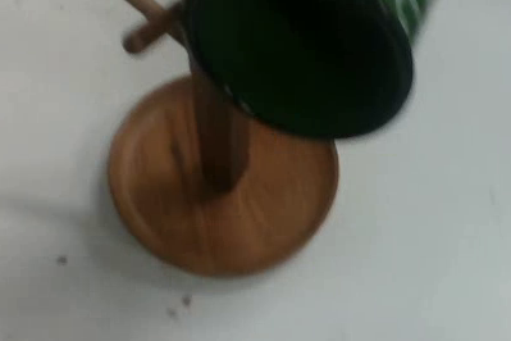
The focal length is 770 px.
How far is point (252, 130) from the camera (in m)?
0.528
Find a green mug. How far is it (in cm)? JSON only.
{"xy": [302, 24], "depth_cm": 32.7}
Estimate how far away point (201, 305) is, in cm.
49.0
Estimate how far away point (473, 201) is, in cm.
53.7
